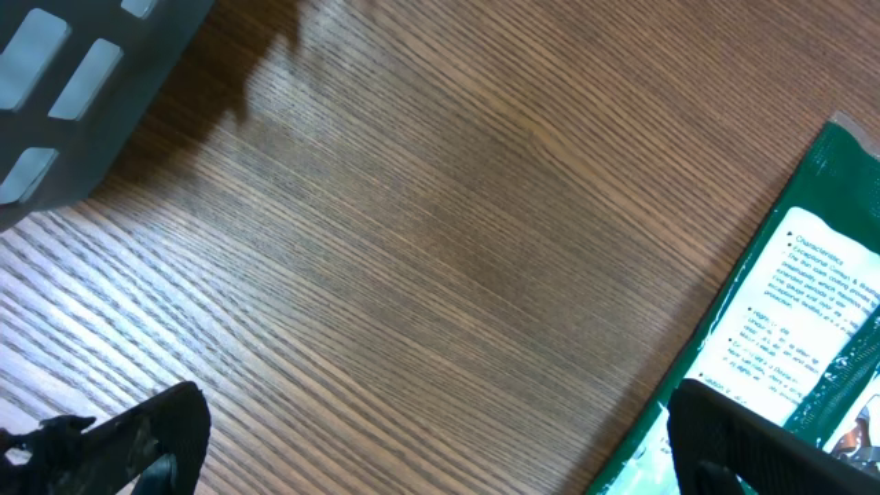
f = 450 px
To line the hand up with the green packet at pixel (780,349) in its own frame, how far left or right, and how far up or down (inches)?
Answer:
Shift 6 in to the right and 2 in down.
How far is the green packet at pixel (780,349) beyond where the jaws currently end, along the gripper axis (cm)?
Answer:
About 8 cm, forward only.
